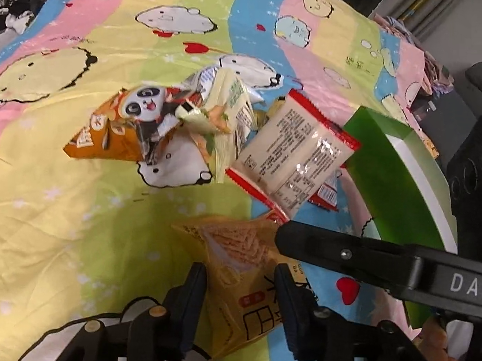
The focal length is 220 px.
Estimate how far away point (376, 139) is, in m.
0.208
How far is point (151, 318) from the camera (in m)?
0.071
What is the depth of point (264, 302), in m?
0.111
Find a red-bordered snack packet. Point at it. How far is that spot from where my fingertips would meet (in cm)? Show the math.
Where the fingertips would meet: pixel (243, 271), depth ≈ 13.1 cm
Red-bordered snack packet: pixel (298, 148), depth ≈ 16.2 cm
Forward = object depth − fingertip depth = 16.2 − 13.1 = 3.1 cm
Right of the fingertips ≈ 4.2 cm
Down from the fingertips ≈ -8.4 cm
Straight-line distance = √(forward² + right² + down²) = √(3.1² + 4.2² + (-8.4)²) = 9.9 cm
